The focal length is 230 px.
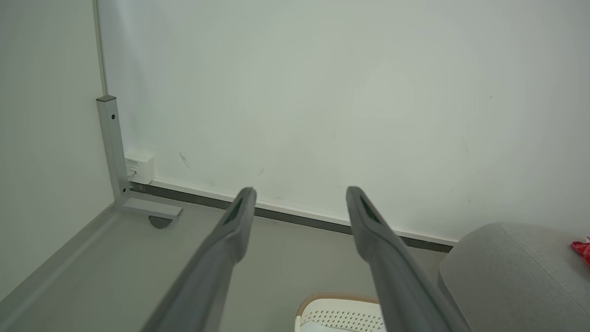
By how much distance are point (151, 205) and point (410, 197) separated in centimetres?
85.6

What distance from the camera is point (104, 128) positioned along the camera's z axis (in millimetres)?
533

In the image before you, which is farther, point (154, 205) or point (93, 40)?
point (154, 205)

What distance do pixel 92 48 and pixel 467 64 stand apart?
2.995ft

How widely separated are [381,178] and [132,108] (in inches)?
32.56

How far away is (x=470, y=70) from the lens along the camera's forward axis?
0.598 m

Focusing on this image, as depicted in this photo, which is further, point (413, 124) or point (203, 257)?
point (413, 124)

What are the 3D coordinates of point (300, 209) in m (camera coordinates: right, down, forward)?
(0.017, 0.123, 0.837)

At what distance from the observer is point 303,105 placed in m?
0.658

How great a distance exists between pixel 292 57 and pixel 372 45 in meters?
0.212

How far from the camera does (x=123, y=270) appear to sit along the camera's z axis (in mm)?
561

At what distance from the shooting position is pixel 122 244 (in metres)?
0.623

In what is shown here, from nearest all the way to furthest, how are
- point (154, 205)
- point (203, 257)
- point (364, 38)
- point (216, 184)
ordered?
point (203, 257), point (364, 38), point (154, 205), point (216, 184)

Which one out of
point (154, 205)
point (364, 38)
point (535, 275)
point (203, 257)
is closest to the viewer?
point (203, 257)

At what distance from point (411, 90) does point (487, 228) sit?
42.5 cm

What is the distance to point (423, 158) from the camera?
727 mm

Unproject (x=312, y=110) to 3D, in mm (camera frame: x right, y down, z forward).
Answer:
(48, -194, 665)

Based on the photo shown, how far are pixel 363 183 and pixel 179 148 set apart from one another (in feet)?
2.063

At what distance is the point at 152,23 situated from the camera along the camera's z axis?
1.851 feet

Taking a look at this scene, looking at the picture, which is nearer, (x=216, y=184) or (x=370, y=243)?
(x=370, y=243)

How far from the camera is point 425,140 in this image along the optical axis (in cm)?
69.9

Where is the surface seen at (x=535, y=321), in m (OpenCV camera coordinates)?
(0.464, 0.281, 0.402)

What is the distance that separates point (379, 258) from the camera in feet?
0.240
